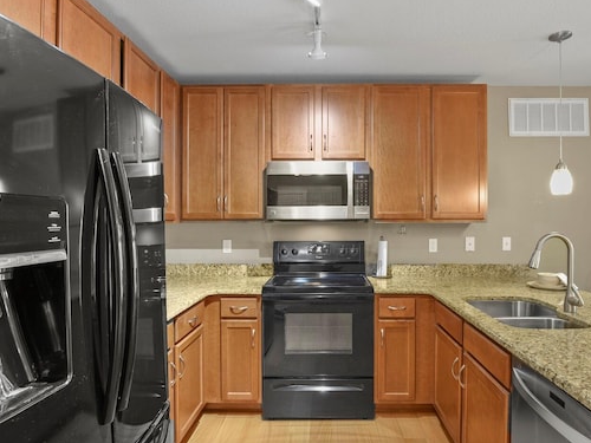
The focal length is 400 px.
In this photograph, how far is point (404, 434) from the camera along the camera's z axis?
99.0 inches

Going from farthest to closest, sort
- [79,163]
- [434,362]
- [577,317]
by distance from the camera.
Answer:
[434,362]
[577,317]
[79,163]

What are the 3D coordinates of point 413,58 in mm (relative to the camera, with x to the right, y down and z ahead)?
(810, -1119, 2684)

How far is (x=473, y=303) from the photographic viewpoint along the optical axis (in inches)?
93.0

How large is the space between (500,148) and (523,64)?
722mm

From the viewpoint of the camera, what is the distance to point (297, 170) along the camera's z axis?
298cm

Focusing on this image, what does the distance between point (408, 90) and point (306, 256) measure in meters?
1.53

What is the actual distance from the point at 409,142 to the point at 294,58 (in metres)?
1.04

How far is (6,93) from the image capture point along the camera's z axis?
0.75 meters

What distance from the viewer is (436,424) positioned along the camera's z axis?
2609 millimetres

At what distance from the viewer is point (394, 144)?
299cm

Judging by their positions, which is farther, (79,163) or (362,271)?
(362,271)

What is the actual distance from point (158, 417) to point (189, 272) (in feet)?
6.70

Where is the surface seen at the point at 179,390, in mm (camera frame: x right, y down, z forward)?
(-641, 939, 2279)

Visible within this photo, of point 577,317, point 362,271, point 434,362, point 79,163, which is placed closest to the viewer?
point 79,163

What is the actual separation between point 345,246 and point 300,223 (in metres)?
0.42

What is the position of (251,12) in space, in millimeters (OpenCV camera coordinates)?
(-231, -1111, 2131)

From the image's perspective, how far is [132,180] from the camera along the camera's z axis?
1188 mm

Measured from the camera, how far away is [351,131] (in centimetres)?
300

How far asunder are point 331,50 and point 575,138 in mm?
2242

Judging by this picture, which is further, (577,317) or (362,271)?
(362,271)

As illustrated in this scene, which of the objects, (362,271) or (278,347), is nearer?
(278,347)

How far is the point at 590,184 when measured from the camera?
320cm
